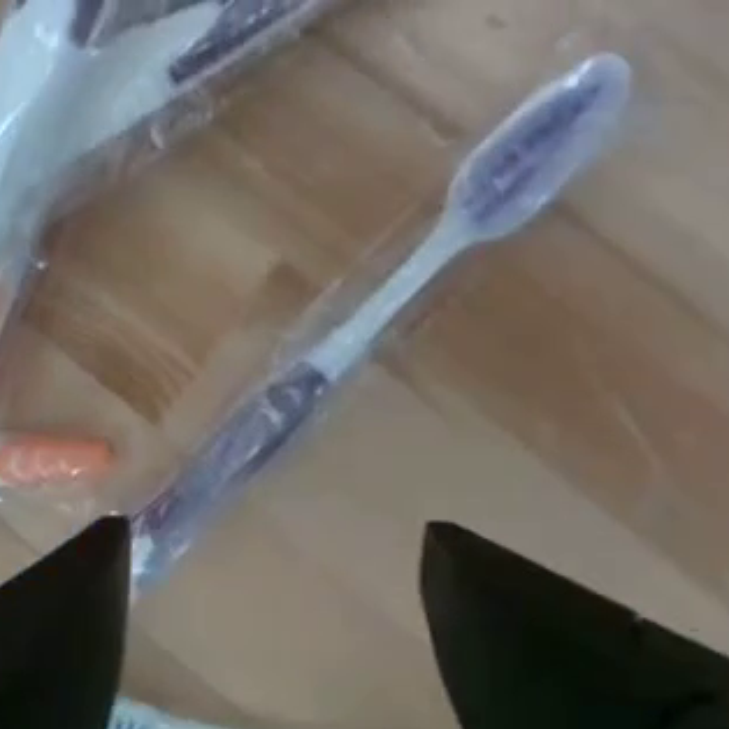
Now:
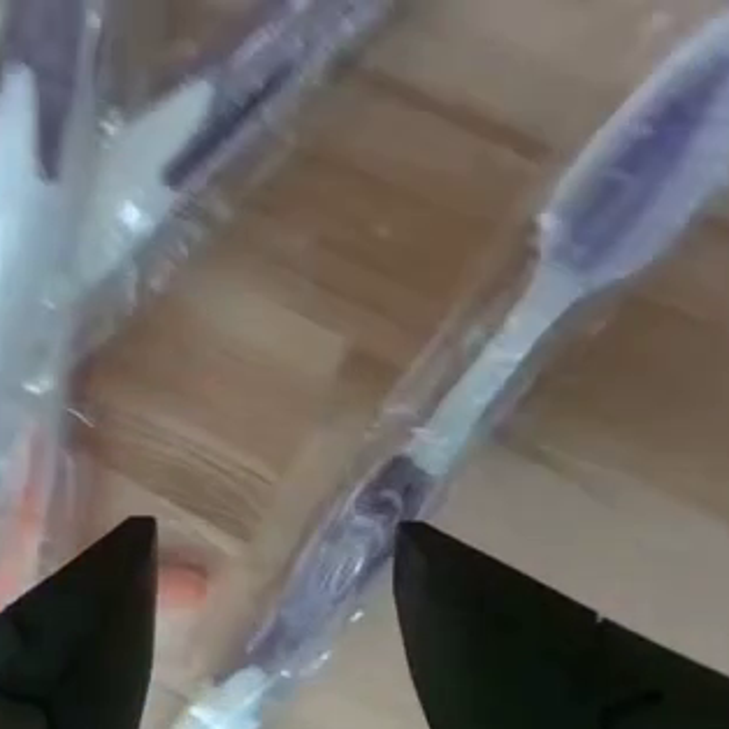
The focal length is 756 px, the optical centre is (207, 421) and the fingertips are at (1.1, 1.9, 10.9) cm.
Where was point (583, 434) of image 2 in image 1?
[446, 364]
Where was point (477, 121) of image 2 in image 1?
[409, 98]
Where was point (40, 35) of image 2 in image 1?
out of view
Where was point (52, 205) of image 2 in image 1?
[74, 70]
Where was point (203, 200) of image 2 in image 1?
[193, 100]
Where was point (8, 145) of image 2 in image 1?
[52, 6]
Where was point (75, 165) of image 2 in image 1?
[99, 42]
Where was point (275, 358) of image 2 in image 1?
[214, 260]
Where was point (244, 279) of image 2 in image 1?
[199, 187]
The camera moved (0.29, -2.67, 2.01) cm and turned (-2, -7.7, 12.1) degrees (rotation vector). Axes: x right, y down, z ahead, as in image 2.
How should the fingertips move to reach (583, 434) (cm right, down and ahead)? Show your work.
Same point in image 1: (446, 364)
Lens distortion: small
Without the rotation = (446, 364) rotated by (2, 7.7, -12.1) degrees = (542, 271)
Parallax in y = 271 - 434 = -163 px
Pixels from centre = 271 - 421 = -150 px
Depth = (focal length × move down - pixels from centre × move ahead) / parallax = (756 × (-2.67) - (-150) × 2.01) / (-163) = (-2018.52 - (-301.5)) / (-163) = -1717.02 / (-163) = 10.5 cm
Right of the camera = (x - centre x) × depth / focal length = (583 - 207) × 10.5 / 756 = 5.2 cm
Down from the camera = (y - centre y) × depth / focal length = (434 - 421) × 10.5 / 756 = 0.2 cm
From the fingertips = (right, down, depth) - fingertips = (5.2, 0.2, 10.5) - (1.1, 1.9, 10.9) = (4.1, -1.7, -0.4) cm
Is that point where the fingertips would close? maybe
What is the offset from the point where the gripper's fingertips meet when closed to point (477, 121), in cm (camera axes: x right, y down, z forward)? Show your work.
Same point in image 1: (409, 98)
Lens distortion: small
Without the rotation = (409, 98) rotated by (2, 7.7, -12.1) degrees = (445, 4)
Parallax in y = 4 - 121 = -117 px
Pixels from centre = 4 - 421 = -417 px
Depth = (focal length × move down - pixels from centre × move ahead) / parallax = (756 × (-2.67) - (-417) × 2.01) / (-117) = (-2018.52 - (-838.17)) / (-117) = -1180.35 / (-117) = 10.1 cm
Right of the camera = (x - centre x) × depth / focal length = (477 - 207) × 10.1 / 756 = 3.6 cm
Down from the camera = (y - centre y) × depth / focal length = (121 - 421) × 10.1 / 756 = -4.0 cm
From the fingertips = (right, down, depth) - fingertips = (3.6, -4.0, 10.1) - (1.1, 1.9, 10.9) = (2.5, -5.9, -0.8) cm
Is that point where the fingertips would close? no
